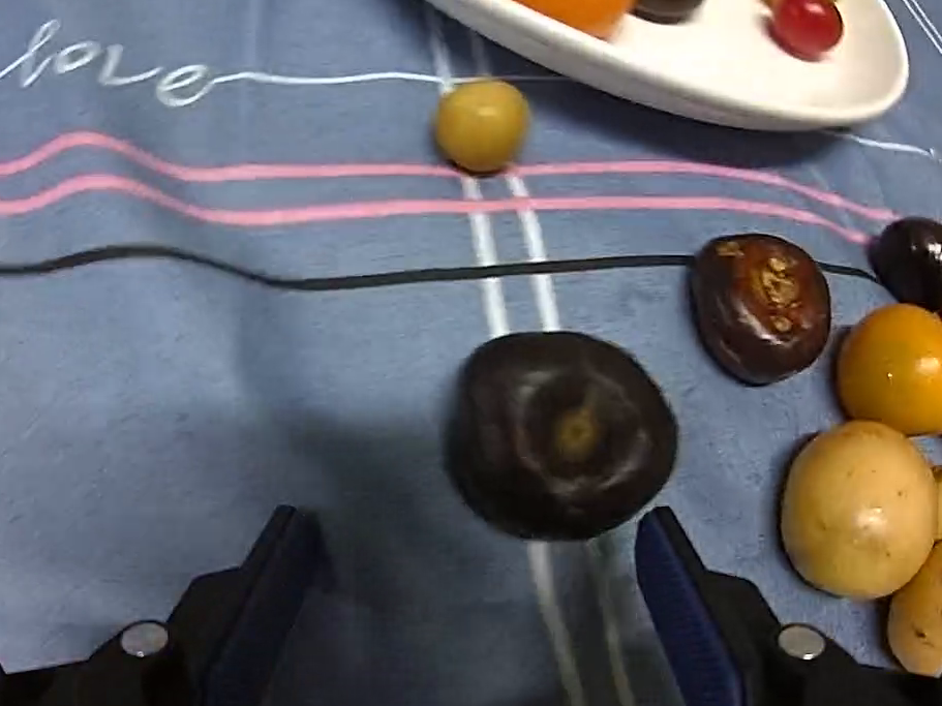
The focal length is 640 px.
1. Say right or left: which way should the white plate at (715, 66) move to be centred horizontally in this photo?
left
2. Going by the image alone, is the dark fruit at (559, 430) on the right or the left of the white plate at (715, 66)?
left
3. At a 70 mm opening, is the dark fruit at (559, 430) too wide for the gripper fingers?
No
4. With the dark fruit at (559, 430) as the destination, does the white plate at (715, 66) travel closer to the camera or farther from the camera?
closer
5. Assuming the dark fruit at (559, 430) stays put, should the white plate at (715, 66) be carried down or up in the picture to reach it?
down
